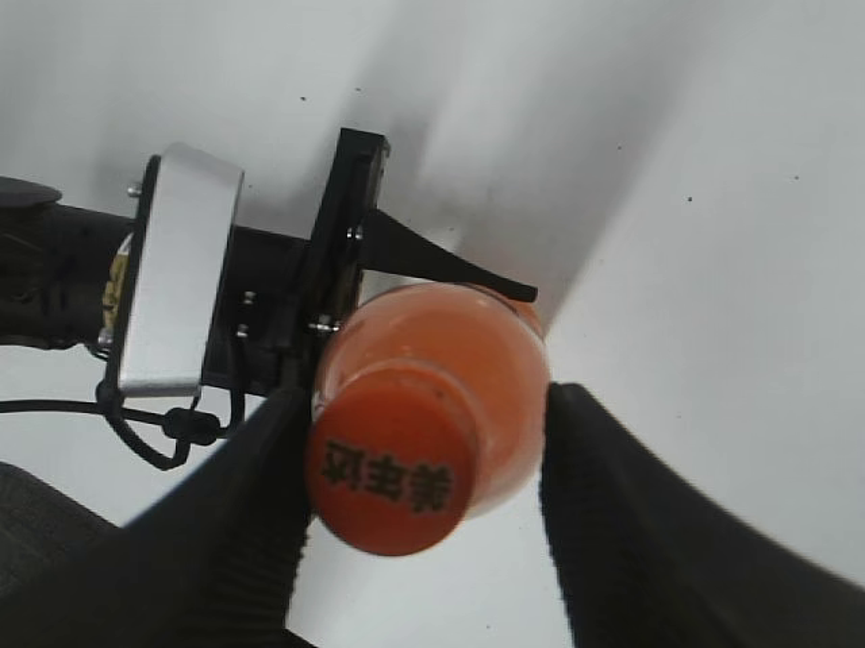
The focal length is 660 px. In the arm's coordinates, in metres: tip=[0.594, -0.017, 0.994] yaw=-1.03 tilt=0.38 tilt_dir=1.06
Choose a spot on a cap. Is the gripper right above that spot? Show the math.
Cap: at (395, 465)
Spot straight below the gripper: (429, 438)
Error right in the picture: about -0.003 m
Error up in the picture: about 0.002 m
Picture right, in the arm's axes = (cos(yaw), sin(yaw)) = (cos(-1.03), sin(-1.03)) = (0.515, -0.857)
Picture up, in the arm's axes = (-sin(yaw), cos(yaw)) = (0.857, 0.515)
Move = error right * picture right + error up * picture up = -0.003 * (0.515, -0.857) + 0.002 * (0.857, 0.515) = (0.000, 0.004) m
Target = tip + move = (0.594, -0.017) + (0.000, 0.004) = (0.594, -0.013) m
Length of the move = sqrt(0.000^2 + 0.004^2) = 0.004 m
Lined up (within 0.02 m)? 0.004 < 0.02, so yes
